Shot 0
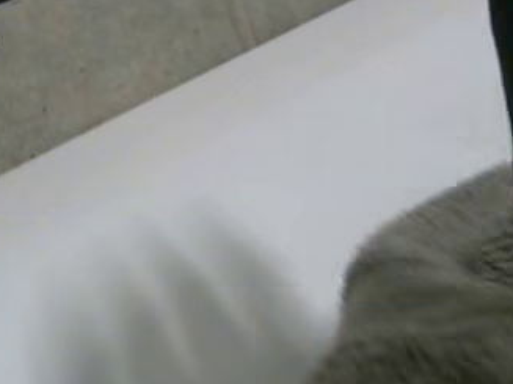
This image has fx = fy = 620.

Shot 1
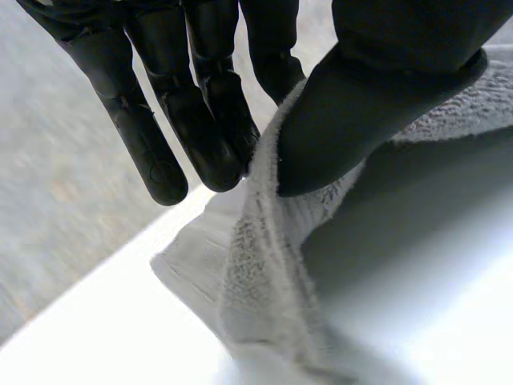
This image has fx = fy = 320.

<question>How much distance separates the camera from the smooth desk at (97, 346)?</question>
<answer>331 mm.</answer>
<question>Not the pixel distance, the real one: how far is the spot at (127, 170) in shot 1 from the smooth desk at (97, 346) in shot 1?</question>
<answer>343 mm.</answer>
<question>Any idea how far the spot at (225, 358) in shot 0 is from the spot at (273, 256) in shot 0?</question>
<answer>60 mm.</answer>
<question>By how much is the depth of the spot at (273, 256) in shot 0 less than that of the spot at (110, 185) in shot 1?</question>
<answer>306 mm.</answer>
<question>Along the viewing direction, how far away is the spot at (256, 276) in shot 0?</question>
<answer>267 mm.</answer>
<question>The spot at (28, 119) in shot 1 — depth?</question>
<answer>514 mm.</answer>
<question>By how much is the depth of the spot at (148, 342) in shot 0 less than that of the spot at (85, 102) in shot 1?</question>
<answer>300 mm.</answer>
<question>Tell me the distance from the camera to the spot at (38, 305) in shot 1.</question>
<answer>541 mm.</answer>
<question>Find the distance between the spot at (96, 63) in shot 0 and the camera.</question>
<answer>531 mm.</answer>
